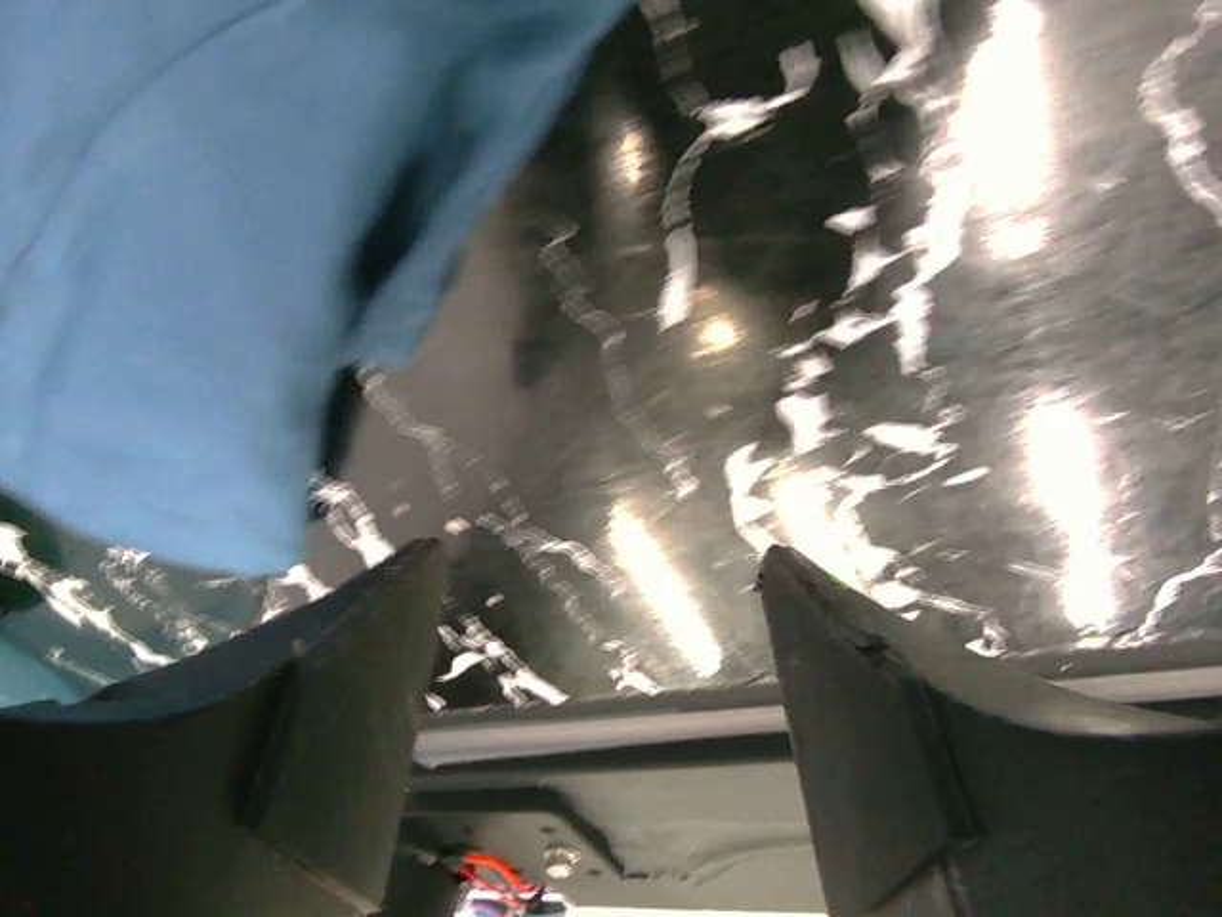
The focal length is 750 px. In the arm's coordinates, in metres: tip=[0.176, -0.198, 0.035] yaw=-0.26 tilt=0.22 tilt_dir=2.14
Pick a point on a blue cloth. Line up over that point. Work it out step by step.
Blue cloth: pixel (205, 157)
Going straight down, the gripper lands at: (626, 471)
Gap right in the image ≈ -0.065 m
Gap up in the image ≈ 0.073 m
Image right, in the arm's axes = (cos(yaw), sin(yaw)) = (cos(-0.26), sin(-0.26)) = (0.966, -0.257)
Image up, in the arm's axes = (-sin(yaw), cos(yaw)) = (0.257, 0.966)
Move = gap right * image right + gap up * image up = -0.065 * (0.966, -0.257) + 0.073 * (0.257, 0.966) = (-0.044, 0.087) m
Goal = tip + move = (0.176, -0.198) + (-0.044, 0.087) = (0.132, -0.111) m
Length of the move = sqrt((-0.044)^2 + 0.087^2) = 0.097 m
Lined up to begin with (within 0.02 m)? 0.097 >= 0.02, so no
